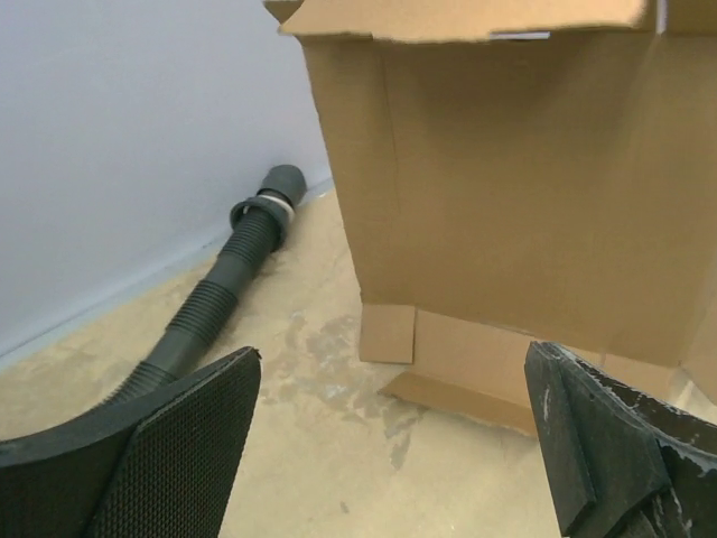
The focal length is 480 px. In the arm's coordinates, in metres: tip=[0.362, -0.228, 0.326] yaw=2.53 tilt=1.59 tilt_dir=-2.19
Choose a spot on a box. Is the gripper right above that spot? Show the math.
Box: at (558, 133)
Where the gripper would land: below the picture
Error right in the picture ≈ 0.097 m
Error up in the picture ≈ 0.195 m
Picture right, in the arm's axes = (cos(yaw), sin(yaw)) = (cos(2.53), sin(2.53)) = (-0.819, 0.574)
Picture up, in the arm's axes = (-sin(yaw), cos(yaw)) = (-0.574, -0.819)
Move = error right × picture right + error up × picture up = 0.097 × (-0.819, 0.574) + 0.195 × (-0.574, -0.819) = (-0.191, -0.104) m
New position = tip + move = (0.362, -0.228) + (-0.191, -0.104) = (0.171, -0.332) m
Distance to move = √((-0.191)² + (-0.104)²) = 0.217 m
Lined up (within 0.02 m)? 0.217 ≥ 0.02, so no
